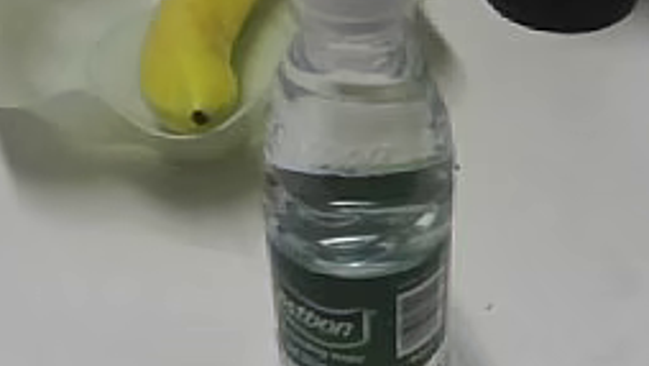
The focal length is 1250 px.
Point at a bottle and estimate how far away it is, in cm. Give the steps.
Pixel: (358, 149)
Edges: (267, 172), (450, 172)
Size in pixels = 450 − 267 = 183 px
Physical size ≈ 5.3 cm
Distance = focal length × physical size ÷ size in pixels = 1250 × 5.3 ÷ 183 = 36.2 cm
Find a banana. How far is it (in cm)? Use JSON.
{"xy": [187, 75], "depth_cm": 46.1}
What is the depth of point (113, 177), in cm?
50.5
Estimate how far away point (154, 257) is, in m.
0.478
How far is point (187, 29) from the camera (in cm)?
48.8
